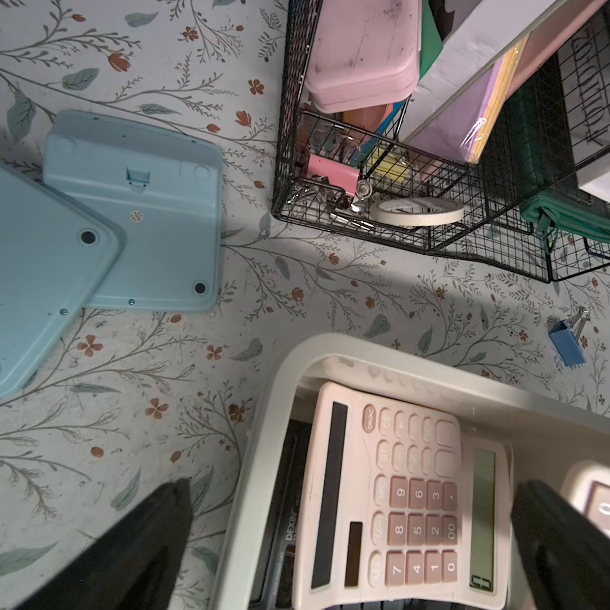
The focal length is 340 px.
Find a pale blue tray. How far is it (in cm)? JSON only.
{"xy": [142, 174], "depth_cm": 25.3}
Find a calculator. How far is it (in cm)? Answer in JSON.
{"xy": [403, 519], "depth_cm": 23.9}
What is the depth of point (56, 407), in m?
0.230
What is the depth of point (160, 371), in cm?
26.0
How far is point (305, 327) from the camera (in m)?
0.317
